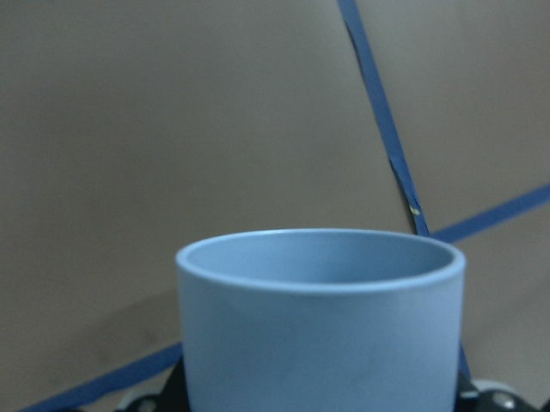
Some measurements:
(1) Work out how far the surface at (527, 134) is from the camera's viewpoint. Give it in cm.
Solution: 24
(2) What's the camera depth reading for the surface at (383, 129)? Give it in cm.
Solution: 21
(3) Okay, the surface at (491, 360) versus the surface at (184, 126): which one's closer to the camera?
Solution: surface at (184, 126)
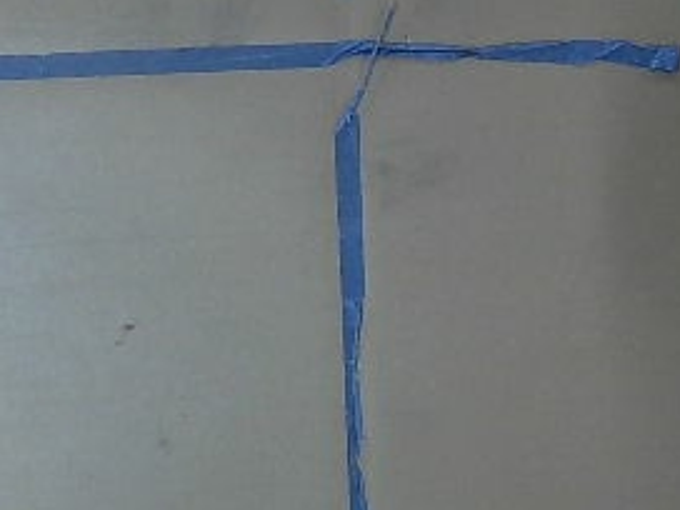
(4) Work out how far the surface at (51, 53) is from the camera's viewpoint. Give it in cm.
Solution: 47
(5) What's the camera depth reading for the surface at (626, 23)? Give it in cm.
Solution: 45
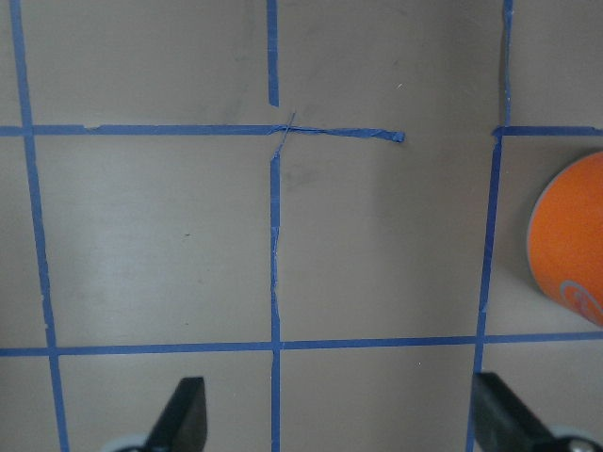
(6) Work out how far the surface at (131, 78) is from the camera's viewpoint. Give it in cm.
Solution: 43
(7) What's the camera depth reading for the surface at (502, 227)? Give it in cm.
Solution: 48
